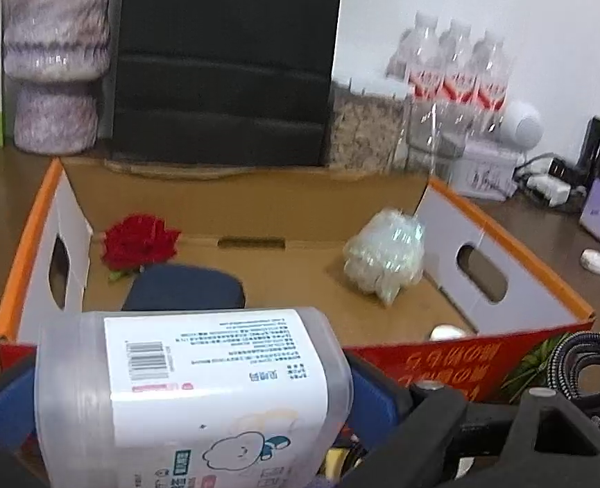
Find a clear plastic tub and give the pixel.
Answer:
(199, 399)

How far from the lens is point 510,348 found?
26.3cm

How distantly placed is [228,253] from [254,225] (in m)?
0.04

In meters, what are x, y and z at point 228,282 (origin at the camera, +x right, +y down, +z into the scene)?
(-0.047, 0.025, 0.337)

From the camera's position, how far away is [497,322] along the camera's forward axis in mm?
366

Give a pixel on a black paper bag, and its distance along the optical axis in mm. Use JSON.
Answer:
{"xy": [230, 38], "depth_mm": 567}

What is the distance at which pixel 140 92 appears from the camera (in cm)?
57.0

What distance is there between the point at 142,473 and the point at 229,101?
21.34 inches

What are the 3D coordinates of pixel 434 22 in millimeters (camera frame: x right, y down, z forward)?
(204, -310, 680)

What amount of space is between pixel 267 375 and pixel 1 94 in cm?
60.5

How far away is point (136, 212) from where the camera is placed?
404 mm

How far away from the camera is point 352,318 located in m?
0.38

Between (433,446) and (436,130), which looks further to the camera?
(436,130)

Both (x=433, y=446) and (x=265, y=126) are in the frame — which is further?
(x=265, y=126)

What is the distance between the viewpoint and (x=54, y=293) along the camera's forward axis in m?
0.26

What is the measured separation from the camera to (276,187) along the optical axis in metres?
0.43

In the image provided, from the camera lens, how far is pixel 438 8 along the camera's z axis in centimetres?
70.8

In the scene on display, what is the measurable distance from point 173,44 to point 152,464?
54.4 cm

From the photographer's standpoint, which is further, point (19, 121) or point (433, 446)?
point (19, 121)
